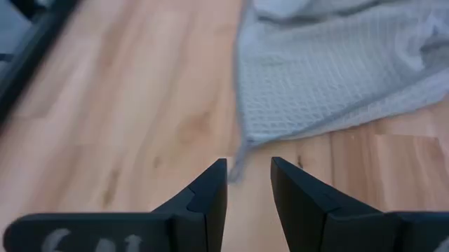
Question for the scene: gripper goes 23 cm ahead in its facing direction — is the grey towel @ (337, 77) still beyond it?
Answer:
no
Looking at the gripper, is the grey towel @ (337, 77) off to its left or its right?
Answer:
right
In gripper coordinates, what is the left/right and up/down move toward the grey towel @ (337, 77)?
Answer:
right 9.0 cm, then up 2.9 cm
